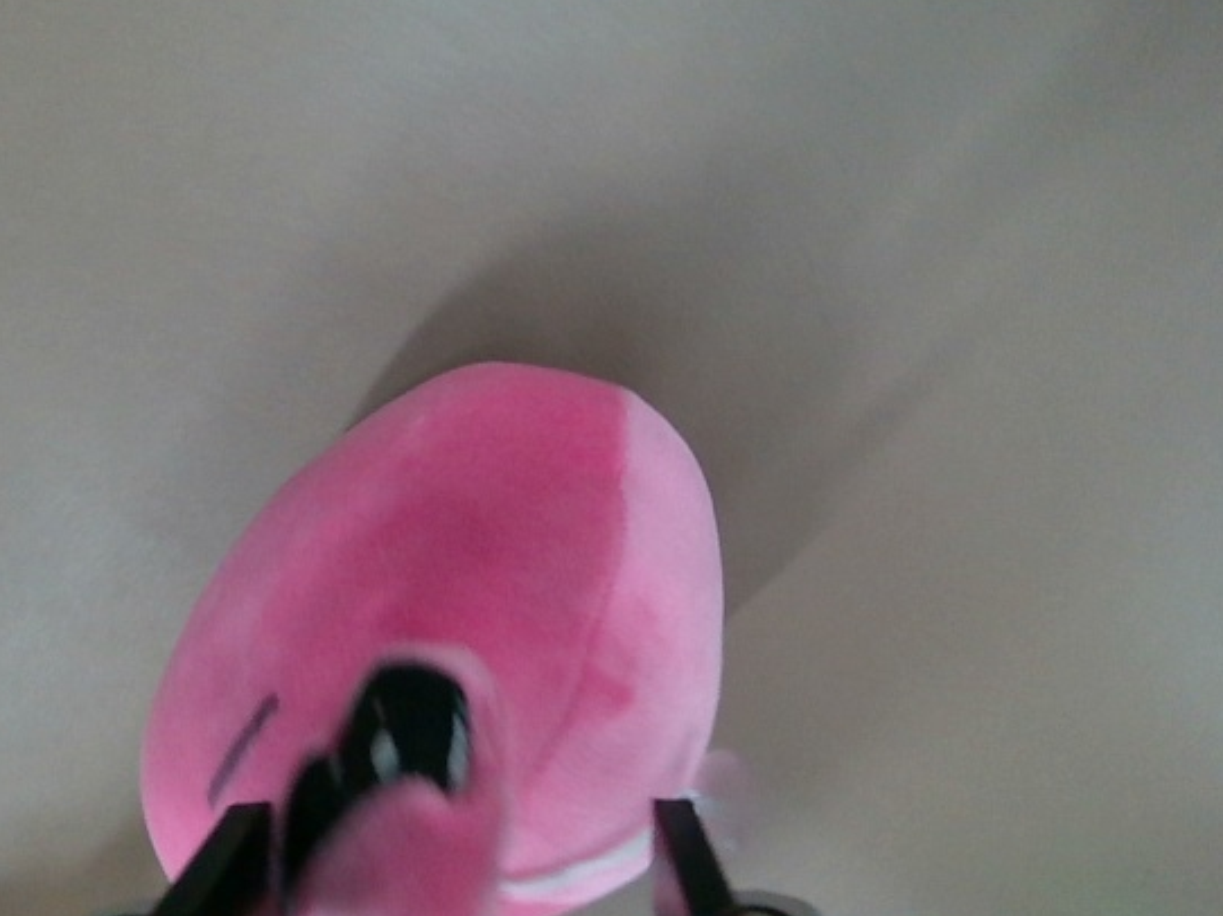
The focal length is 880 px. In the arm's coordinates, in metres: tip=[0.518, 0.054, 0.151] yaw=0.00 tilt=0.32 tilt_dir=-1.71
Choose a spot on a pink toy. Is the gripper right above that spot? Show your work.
Pink toy: pixel (447, 657)
Spot straight below the gripper: (462, 833)
Error right in the image ≈ -0.002 m
Error up in the image ≈ 0.032 m
Image right, in the arm's axes = (cos(yaw), sin(yaw)) = (cos(0.00), sin(0.00)) = (1.000, 0.000)
Image up, in the arm's axes = (-sin(yaw), cos(yaw)) = (0.000, 1.000)
Move = error right · image right + error up · image up = -0.002 · (1.000, 0.000) + 0.032 · (0.000, 1.000) = (-0.002, 0.032) m
Target = tip + move = (0.518, 0.054) + (-0.002, 0.032) = (0.516, 0.086) m
Length of the move = √((-0.002)² + 0.032²) = 0.032 m
Lined up (within 0.02 m)? 0.032 ≥ 0.02, so no
